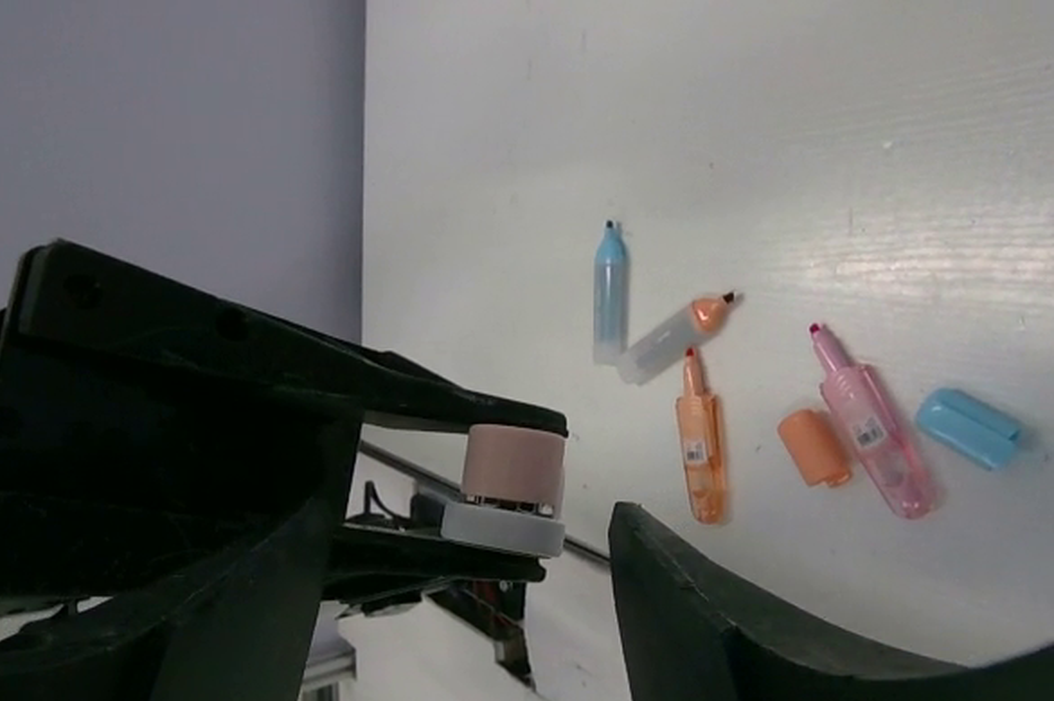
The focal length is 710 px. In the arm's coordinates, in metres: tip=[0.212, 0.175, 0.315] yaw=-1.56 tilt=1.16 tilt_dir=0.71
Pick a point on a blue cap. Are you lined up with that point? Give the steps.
Blue cap: at (979, 432)
Spot straight below the gripper: (466, 516)
Offset right in the picture ≈ -0.016 m (as if seen from straight overhead; perspective puts the point's pixel right of the landing spot)
Offset up in the picture ≈ 0.001 m
Picture right, in the arm's axes = (cos(yaw), sin(yaw)) = (cos(-1.56), sin(-1.56)) = (0.011, -1.000)
Picture up, in the arm's axes = (-sin(yaw), cos(yaw)) = (1.000, 0.011)
Move = offset right × picture right + offset up × picture up = -0.016 × (0.011, -1.000) + 0.001 × (1.000, 0.011) = (0.001, 0.016) m
Goal = tip + move = (0.212, 0.175) + (0.001, 0.016) = (0.213, 0.191) m
Distance to move = √(0.001² + 0.016²) = 0.016 m
Lined up (within 0.02 m)? 0.016 < 0.02, so yes
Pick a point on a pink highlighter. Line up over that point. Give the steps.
Pink highlighter: at (857, 399)
Spot straight below the gripper: (466, 516)
Offset right in the picture ≈ -0.074 m (as if seen from straight overhead; perspective puts the point's pixel right of the landing spot)
Offset up in the picture ≈ 0.014 m
Picture right, in the arm's axes = (cos(yaw), sin(yaw)) = (cos(-1.56), sin(-1.56)) = (0.011, -1.000)
Picture up, in the arm's axes = (-sin(yaw), cos(yaw)) = (1.000, 0.011)
Move = offset right × picture right + offset up × picture up = -0.074 × (0.011, -1.000) + 0.014 × (1.000, 0.011) = (0.013, 0.074) m
Goal = tip + move = (0.212, 0.175) + (0.013, 0.074) = (0.225, 0.249) m
Distance to move = √(0.013² + 0.074²) = 0.075 m
Lined up before moving (within 0.02 m)? 0.075 ≥ 0.02, so no
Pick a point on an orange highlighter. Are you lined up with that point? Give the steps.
Orange highlighter: at (704, 466)
Spot straight below the gripper: (466, 516)
Offset right in the picture ≈ -0.170 m (as if seen from straight overhead; perspective puts the point's pixel right of the landing spot)
Offset up in the picture ≈ -0.033 m (as if seen from straight overhead; perspective puts the point's pixel above the landing spot)
Picture right, in the arm's axes = (cos(yaw), sin(yaw)) = (cos(-1.56), sin(-1.56)) = (0.011, -1.000)
Picture up, in the arm's axes = (-sin(yaw), cos(yaw)) = (1.000, 0.011)
Move = offset right × picture right + offset up × picture up = -0.170 × (0.011, -1.000) + (-0.033) × (1.000, 0.011) = (-0.035, 0.170) m
Goal = tip + move = (0.212, 0.175) + (-0.035, 0.170) = (0.177, 0.345) m
Distance to move = √((-0.035)² + 0.170²) = 0.174 m
Lined up (within 0.02 m)? 0.174 ≥ 0.02, so no
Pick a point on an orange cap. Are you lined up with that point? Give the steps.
Orange cap: at (815, 450)
Spot straight below the gripper: (466, 516)
Offset right in the picture ≈ -0.094 m (as if seen from straight overhead; perspective puts the point's pixel right of the landing spot)
Offset up in the picture ≈ -0.015 m (as if seen from straight overhead; perspective puts the point's pixel above the landing spot)
Picture right, in the arm's axes = (cos(yaw), sin(yaw)) = (cos(-1.56), sin(-1.56)) = (0.011, -1.000)
Picture up, in the arm's axes = (-sin(yaw), cos(yaw)) = (1.000, 0.011)
Move = offset right × picture right + offset up × picture up = -0.094 × (0.011, -1.000) + (-0.015) × (1.000, 0.011) = (-0.016, 0.094) m
Goal = tip + move = (0.212, 0.175) + (-0.016, 0.094) = (0.196, 0.269) m
Distance to move = √((-0.016)² + 0.094²) = 0.095 m
Lined up (within 0.02 m)? 0.095 ≥ 0.02, so no
